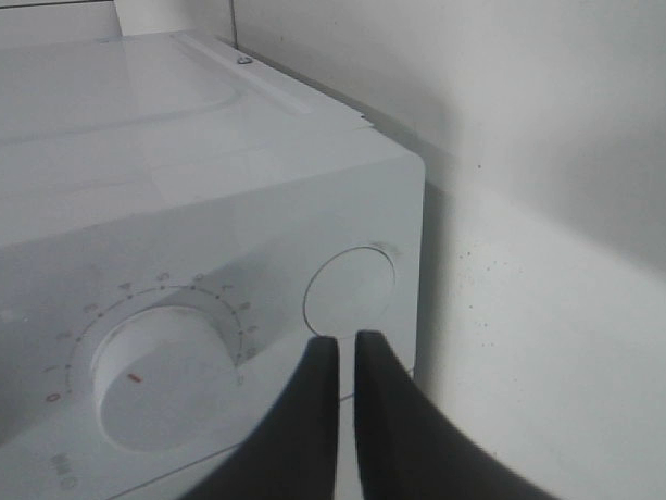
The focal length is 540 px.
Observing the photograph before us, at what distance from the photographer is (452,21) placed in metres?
0.176

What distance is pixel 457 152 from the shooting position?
184 millimetres

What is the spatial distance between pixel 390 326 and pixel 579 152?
8.6 cm

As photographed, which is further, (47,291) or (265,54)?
(265,54)

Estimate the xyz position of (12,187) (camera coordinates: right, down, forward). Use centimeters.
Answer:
(-8.5, -1.7, 14.5)

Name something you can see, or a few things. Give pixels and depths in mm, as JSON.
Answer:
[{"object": "round button", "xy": [350, 290], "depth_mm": 177}]

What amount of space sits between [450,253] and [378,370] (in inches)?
4.23

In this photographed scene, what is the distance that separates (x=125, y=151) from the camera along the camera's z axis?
0.561 feet

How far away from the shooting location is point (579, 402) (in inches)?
6.13

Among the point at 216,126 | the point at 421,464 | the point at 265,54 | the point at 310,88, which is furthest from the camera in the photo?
the point at 265,54

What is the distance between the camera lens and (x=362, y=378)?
0.095 metres

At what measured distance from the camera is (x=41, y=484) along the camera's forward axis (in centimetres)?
16.0

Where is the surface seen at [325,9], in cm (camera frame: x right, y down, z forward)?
(-0.4, -11.3, 25.3)

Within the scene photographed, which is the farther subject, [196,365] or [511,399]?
[511,399]

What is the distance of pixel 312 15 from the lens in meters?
0.266

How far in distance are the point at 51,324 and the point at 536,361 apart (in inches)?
5.38

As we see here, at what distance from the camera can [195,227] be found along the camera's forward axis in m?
0.144
